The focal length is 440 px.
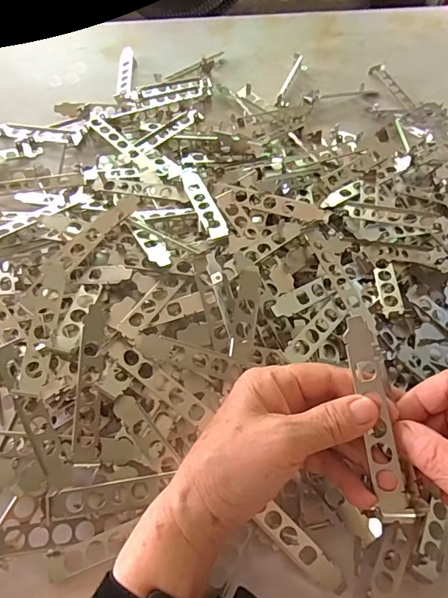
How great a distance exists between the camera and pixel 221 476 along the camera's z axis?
25.2 cm

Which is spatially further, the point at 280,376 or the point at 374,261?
the point at 374,261

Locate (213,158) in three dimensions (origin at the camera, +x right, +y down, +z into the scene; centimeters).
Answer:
(-1.2, -16.5, 52.1)

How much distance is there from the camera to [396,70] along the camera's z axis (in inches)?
25.86

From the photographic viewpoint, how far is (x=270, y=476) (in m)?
0.248

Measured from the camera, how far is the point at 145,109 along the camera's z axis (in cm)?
56.1

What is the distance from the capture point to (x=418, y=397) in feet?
0.908

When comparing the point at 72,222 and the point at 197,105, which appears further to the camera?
the point at 197,105

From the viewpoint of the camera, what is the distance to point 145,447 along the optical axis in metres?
0.336

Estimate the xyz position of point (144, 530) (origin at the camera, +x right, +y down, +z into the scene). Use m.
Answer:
(-0.046, 0.134, 0.257)

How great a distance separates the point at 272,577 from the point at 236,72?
609 mm

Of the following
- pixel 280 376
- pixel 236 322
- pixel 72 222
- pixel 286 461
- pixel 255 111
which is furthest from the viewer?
pixel 255 111

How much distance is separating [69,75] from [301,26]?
0.372m

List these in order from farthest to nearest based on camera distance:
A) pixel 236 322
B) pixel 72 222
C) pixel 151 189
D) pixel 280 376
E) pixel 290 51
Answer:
pixel 290 51
pixel 151 189
pixel 72 222
pixel 236 322
pixel 280 376

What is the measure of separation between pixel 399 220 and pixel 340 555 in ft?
0.997

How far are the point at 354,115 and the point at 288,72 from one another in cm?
11.5

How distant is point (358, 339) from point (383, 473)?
8.2 centimetres

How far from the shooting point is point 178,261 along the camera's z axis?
15.44 inches

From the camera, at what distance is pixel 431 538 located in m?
0.329

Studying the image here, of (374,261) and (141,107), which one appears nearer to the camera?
(374,261)

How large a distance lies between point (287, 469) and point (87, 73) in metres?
0.586

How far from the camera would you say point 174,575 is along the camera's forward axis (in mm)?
244

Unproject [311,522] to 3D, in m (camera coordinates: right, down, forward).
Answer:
(0.065, 0.166, 0.330)
